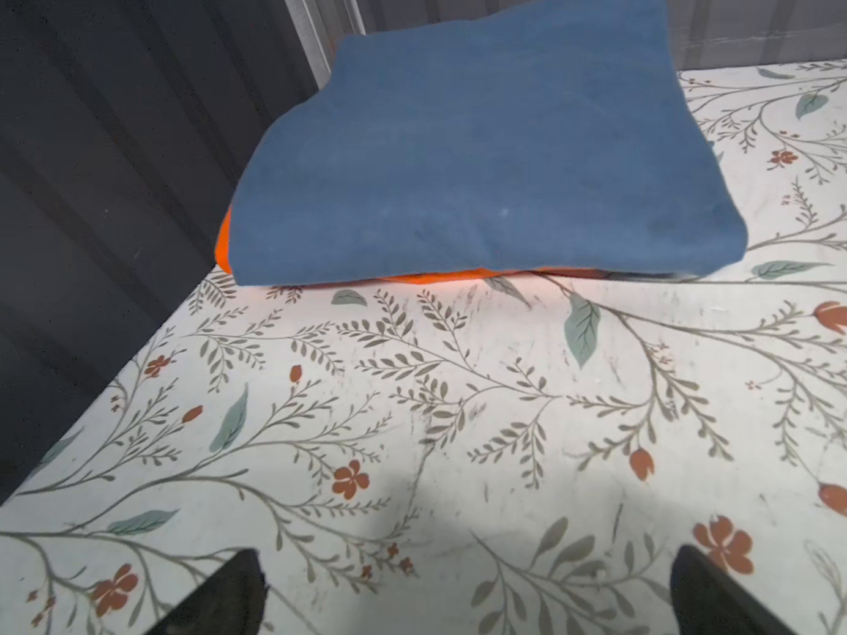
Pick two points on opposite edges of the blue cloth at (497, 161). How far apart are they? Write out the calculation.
Physical size ≈ 23.0 cm
Edge pixels: (231, 223), (691, 117)
Apparent size = √((691 - 231)² + (223 - 117)²) = 472 px
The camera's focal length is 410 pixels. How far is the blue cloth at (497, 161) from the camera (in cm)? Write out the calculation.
Distance from the camera = focal length × physical size / apparent size = 410 × 23.0 / 472 = 20.0 cm
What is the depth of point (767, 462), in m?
0.136
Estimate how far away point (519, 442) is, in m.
0.157
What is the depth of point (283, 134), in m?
0.234
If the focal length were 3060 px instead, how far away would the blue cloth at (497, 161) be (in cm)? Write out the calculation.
Distance from the camera = focal length × physical size / apparent size = 3060 × 23.0 / 472 = 149.1 cm
